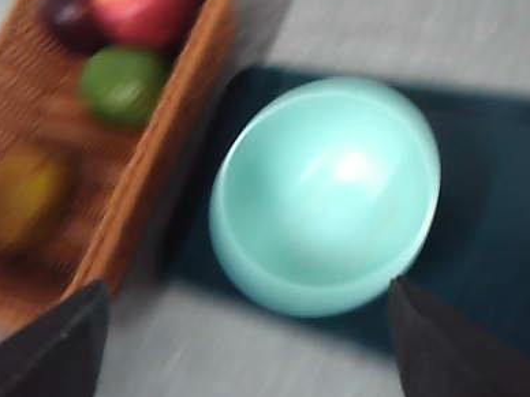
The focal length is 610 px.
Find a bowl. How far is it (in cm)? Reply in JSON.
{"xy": [324, 197], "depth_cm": 37.8}
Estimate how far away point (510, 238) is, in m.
0.330
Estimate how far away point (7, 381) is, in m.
0.084
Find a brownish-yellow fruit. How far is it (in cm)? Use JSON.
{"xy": [23, 199], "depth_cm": 41.5}
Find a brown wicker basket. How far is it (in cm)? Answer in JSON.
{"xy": [21, 97], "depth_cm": 49.7}
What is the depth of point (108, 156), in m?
0.460
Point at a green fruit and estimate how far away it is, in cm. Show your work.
Location: (123, 78)
Edge pixels: (105, 120), (135, 47)
Size in pixels = sqrt((135 - 105)^2 + (120 - 47)^2) = 79 px
Actual size ≈ 5.5 cm
Distance from the camera = focal length * actual size / size in pixels = 610 * 5.5 / 79 = 42.5 cm
